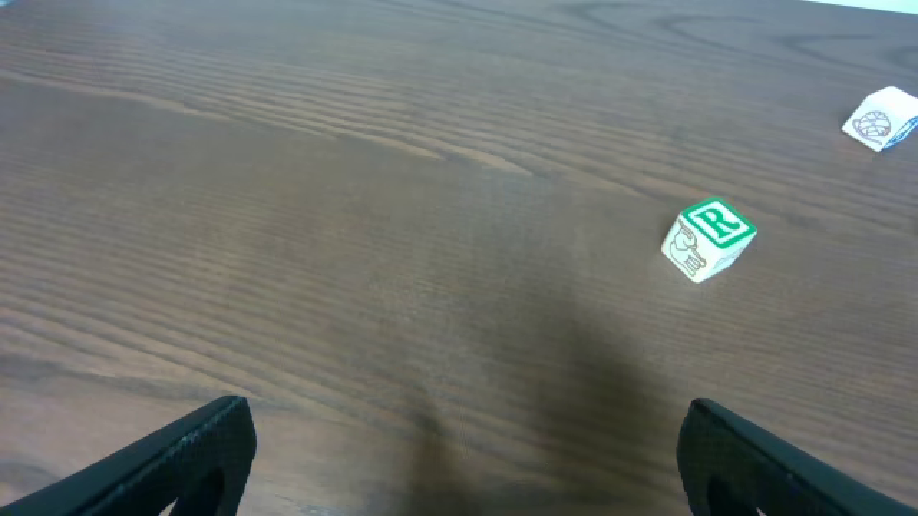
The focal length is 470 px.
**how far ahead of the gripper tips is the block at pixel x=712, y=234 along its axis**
Around 5.9 inches

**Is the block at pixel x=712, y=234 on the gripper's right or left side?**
Right

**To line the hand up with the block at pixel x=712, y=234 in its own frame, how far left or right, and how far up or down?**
Right 5.1 inches, then down 0.8 inches

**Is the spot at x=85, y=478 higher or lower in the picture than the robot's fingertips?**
Lower

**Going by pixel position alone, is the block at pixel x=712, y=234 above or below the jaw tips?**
Above

